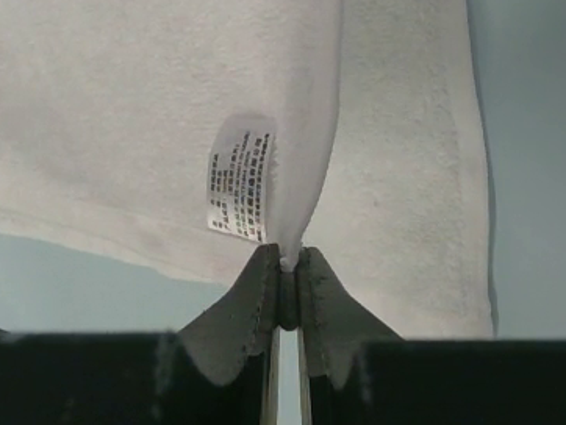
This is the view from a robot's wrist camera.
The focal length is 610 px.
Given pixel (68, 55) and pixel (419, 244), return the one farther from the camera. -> It's pixel (68, 55).
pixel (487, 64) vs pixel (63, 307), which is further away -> Farther: pixel (63, 307)
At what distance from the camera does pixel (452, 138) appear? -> I'd say 21.2 centimeters.
